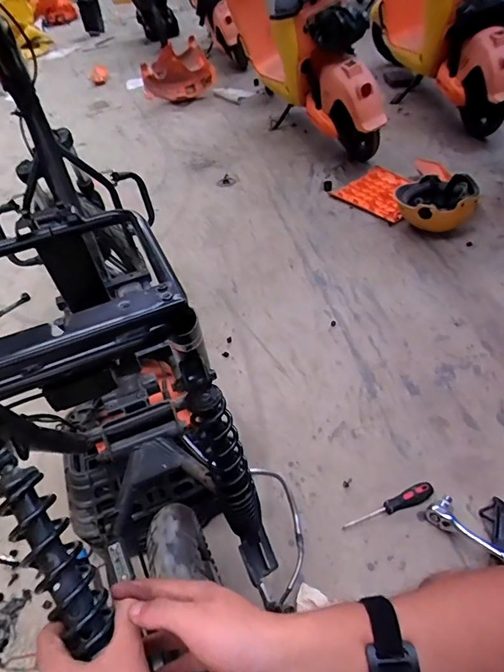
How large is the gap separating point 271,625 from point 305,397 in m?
0.778

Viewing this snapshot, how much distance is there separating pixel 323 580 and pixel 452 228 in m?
1.259

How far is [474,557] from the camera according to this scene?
2.565 ft

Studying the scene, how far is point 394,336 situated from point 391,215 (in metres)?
0.663

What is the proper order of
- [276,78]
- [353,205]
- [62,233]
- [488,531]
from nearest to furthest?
1. [62,233]
2. [488,531]
3. [353,205]
4. [276,78]

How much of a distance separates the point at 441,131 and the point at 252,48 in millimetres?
1113

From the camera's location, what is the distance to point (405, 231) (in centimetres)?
156.4

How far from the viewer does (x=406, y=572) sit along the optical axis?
0.749 meters

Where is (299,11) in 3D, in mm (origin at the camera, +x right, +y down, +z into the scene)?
(178, -1215, 1561)

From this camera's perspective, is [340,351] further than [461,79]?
No

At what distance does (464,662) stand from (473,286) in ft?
4.062

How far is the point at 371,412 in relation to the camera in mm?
1026

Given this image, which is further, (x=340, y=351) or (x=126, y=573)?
(x=340, y=351)

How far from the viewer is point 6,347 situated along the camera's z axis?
0.326m

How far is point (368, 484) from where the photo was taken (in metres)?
0.898

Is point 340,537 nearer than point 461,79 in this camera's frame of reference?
Yes

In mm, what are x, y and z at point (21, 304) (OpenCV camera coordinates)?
(-785, -107, 1421)

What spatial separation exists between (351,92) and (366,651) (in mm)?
1859

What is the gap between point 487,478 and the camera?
0.874 metres

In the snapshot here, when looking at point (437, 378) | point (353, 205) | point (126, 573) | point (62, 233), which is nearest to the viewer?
point (62, 233)

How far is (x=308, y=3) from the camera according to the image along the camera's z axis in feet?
4.939

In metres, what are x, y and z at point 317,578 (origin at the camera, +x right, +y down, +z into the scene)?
(0.120, 0.448, 0.769)

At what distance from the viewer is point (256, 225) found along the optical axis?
165.3 cm
